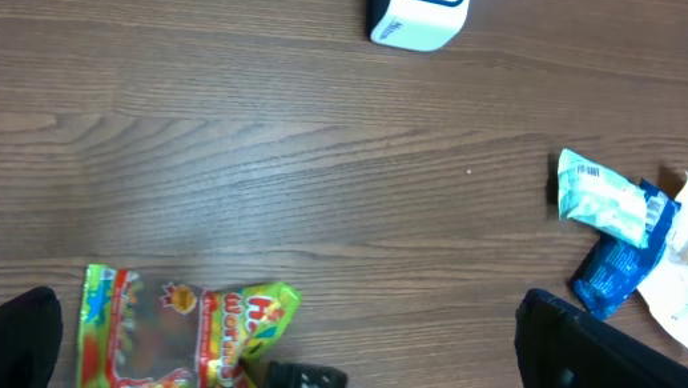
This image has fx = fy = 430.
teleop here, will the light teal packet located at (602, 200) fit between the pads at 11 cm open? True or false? true
